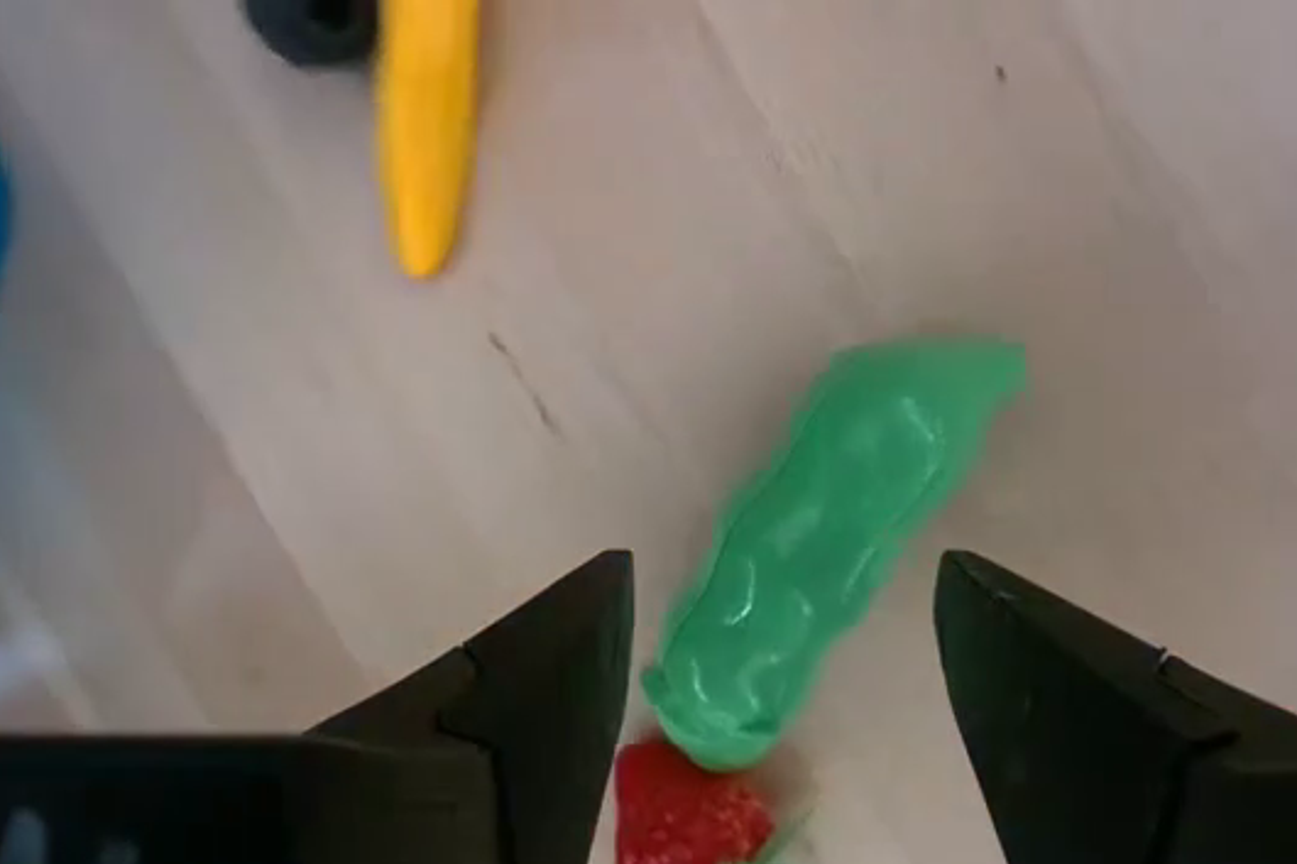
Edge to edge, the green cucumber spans 26 mm.
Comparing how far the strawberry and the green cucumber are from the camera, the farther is the strawberry.
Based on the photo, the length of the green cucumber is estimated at 80 mm.
